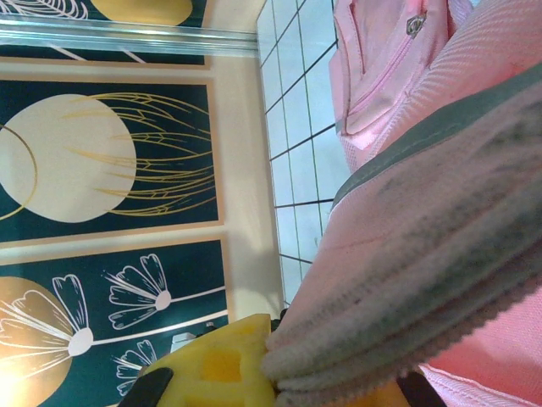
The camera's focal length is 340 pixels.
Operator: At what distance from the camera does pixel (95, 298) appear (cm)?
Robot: 66.3 centimetres
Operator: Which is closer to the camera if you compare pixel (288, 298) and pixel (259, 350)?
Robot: Pixel (259, 350)
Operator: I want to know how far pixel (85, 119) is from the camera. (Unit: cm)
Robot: 67.1 centimetres
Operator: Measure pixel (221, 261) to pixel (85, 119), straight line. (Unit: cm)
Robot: 40.5 centimetres
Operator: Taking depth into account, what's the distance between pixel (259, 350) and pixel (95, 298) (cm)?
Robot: 70.6 centimetres
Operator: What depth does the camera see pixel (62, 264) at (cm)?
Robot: 64.8 centimetres
